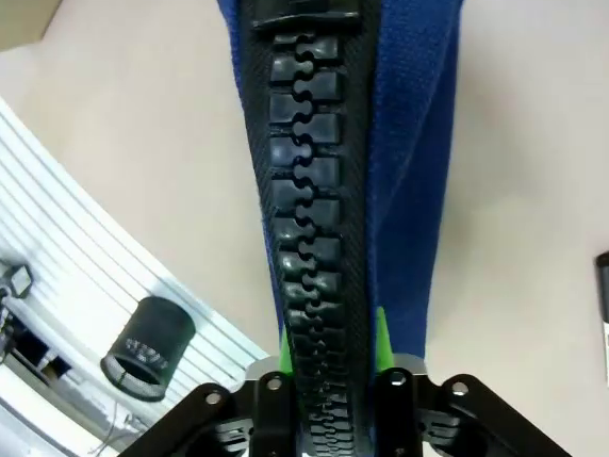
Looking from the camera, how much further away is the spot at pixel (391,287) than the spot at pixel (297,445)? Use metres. 0.098 metres
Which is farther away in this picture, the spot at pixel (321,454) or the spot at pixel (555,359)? the spot at pixel (555,359)
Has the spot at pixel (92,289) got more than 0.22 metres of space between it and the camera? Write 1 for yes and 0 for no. 1
